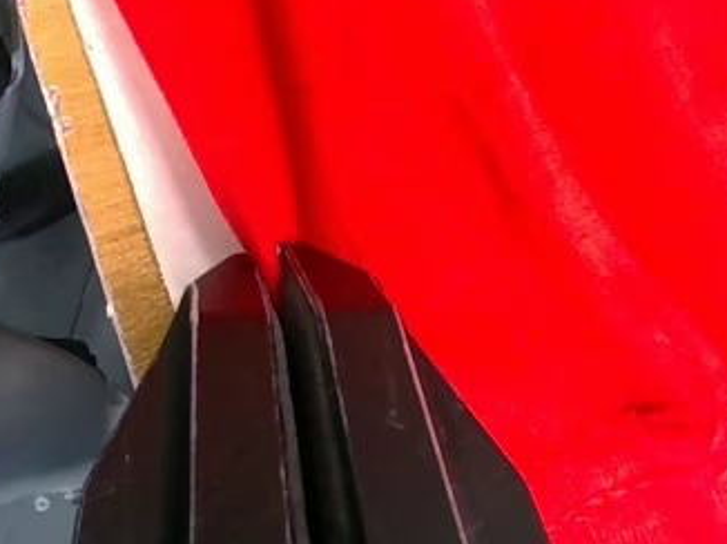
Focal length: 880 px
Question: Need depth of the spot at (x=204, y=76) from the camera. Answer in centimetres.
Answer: 10.2cm

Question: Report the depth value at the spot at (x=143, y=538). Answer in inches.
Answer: 2.4in

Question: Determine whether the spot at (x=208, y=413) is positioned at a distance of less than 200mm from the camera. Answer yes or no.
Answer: yes

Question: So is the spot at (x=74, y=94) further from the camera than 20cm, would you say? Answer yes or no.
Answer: no

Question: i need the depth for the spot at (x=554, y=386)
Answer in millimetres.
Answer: 111mm

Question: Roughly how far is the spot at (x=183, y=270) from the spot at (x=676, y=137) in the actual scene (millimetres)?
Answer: 66mm

